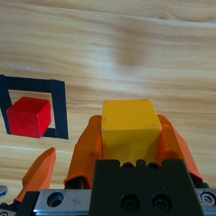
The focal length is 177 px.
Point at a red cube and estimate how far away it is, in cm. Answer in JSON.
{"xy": [28, 117], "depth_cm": 22.2}
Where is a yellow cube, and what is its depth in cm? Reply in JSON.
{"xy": [129, 126], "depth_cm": 11.6}
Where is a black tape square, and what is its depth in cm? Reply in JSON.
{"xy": [58, 103], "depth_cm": 25.8}
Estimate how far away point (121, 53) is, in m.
0.219
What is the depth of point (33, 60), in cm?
22.6
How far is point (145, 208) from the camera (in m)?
0.062
